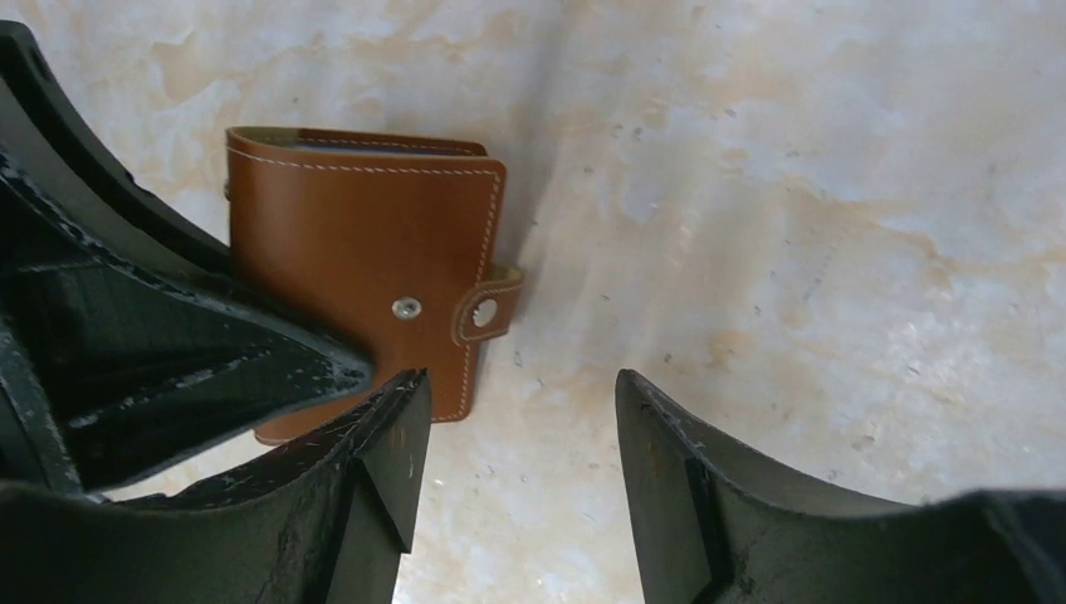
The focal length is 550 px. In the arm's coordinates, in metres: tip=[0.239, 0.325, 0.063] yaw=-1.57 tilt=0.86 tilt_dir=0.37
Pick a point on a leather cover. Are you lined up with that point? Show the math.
Leather cover: pixel (365, 210)
Going straight down, the gripper lands at: (572, 353)
Error right in the picture ≈ -0.040 m
Error up in the picture ≈ 0.046 m
Picture right, in the arm's axes = (cos(yaw), sin(yaw)) = (cos(-1.57), sin(-1.57)) = (0.001, -1.000)
Picture up, in the arm's axes = (-sin(yaw), cos(yaw)) = (1.000, 0.001)
Move = error right · picture right + error up · picture up = -0.040 · (0.001, -1.000) + 0.046 · (1.000, 0.001) = (0.046, 0.040) m
Target = tip + move = (0.239, 0.325) + (0.046, 0.040) = (0.285, 0.365) m
Distance to move = √(0.046² + 0.040²) = 0.061 m
Lined up (within 0.02 m)? 0.061 ≥ 0.02, so no
